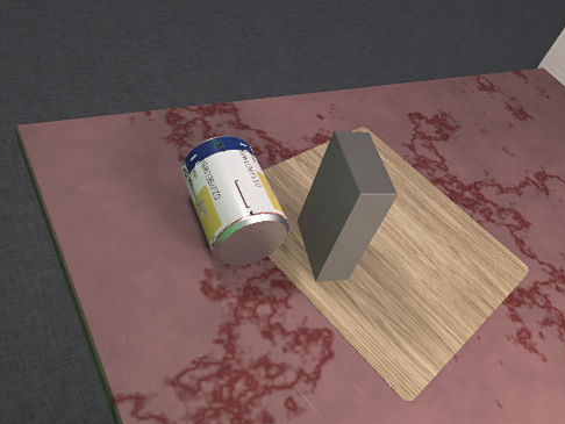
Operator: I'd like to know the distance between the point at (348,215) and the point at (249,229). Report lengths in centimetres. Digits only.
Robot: 8.8
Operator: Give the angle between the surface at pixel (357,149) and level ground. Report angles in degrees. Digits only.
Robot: 0
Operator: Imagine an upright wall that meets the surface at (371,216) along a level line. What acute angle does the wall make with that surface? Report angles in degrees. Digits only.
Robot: 0
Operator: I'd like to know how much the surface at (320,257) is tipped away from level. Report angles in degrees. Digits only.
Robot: 90
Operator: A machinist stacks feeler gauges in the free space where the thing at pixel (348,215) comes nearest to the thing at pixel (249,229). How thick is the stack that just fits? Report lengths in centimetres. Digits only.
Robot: 3.0
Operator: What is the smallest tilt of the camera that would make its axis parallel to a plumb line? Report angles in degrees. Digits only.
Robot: 44
